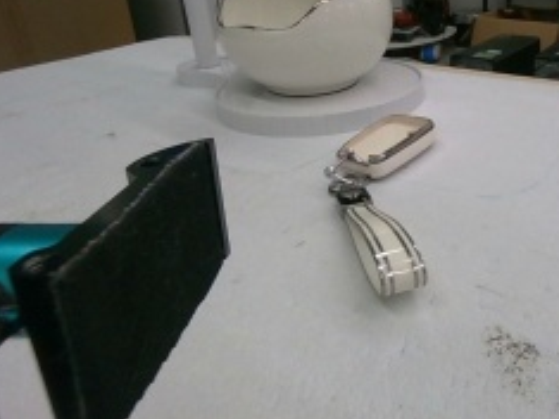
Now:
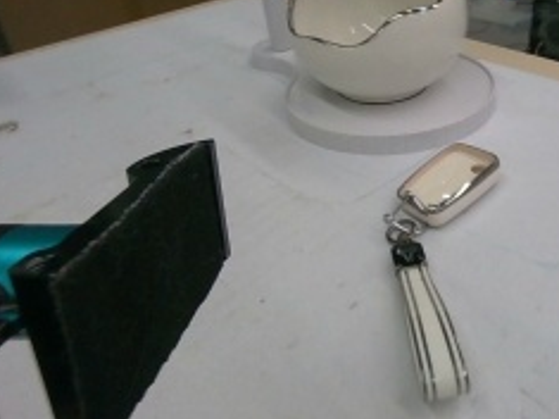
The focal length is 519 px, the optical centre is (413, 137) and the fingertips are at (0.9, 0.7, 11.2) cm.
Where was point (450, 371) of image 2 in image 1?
[407, 265]
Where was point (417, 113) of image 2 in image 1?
[350, 99]
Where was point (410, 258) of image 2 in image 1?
[355, 197]
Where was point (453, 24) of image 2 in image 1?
[378, 16]
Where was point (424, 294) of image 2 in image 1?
[374, 218]
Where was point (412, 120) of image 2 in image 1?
[346, 103]
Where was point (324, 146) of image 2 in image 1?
[259, 134]
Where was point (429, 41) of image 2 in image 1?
[356, 29]
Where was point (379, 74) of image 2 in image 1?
[310, 61]
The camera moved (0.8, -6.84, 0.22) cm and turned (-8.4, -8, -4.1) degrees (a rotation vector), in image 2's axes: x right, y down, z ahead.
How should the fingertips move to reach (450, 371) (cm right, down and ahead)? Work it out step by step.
Same point in image 1: (407, 265)
Lens distortion: small
Corrected for the turn = (407, 265) rotated by (8.4, 8, 4.1) degrees = (473, 189)
Disparity in y = 189 - 371 = -182 px
Pixels from centre = 189 - 137 = 52 px
Depth = (focal length × move down - pixels from centre × move ahead) / disparity = (519 × (-6.84) - 52 × 0.22) / (-182) = (-3549.96 - 11.44) / (-182) = -3561.4 / (-182) = 19.6 cm
Right of the camera = (x - centre x) × depth / focal length = (450 - 413) × 19.6 / 519 = 1.4 cm
Down from the camera = (y - centre y) × depth / focal length = (371 - 137) × 19.6 / 519 = 8.8 cm
Offset = (right, down, depth) - fingertips = (1.4, 8.8, 19.6) - (0.9, 0.7, 11.2) = (0.5, 8.1, 8.4) cm
Between the fingers? no
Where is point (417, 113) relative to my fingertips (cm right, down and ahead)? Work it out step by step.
Same point in image 1: (350, 99)
Lens distortion: small
Corrected for the turn = (350, 99) rotated by (8.4, 8, 4.1) degrees = (428, 20)
Disparity in y = 20 - 113 = -93 px
Pixels from centre = 20 - 137 = -117 px
Depth = (focal length × move down - pixels from centre × move ahead) / disparity = (519 × (-6.84) - (-117) × 0.22) / (-93) = (-3549.96 - (-25.74)) / (-93) = -3524.22 / (-93) = 37.9 cm
Right of the camera = (x - centre x) × depth / focal length = (417 - 413) × 37.9 / 519 = 0.3 cm
Down from the camera = (y - centre y) × depth / focal length = (113 - 137) × 37.9 / 519 = -1.8 cm
Offset = (right, down, depth) - fingertips = (0.3, -1.8, 37.9) - (0.9, 0.7, 11.2) = (-0.6, -2.5, 26.7) cm
Between the fingers? no
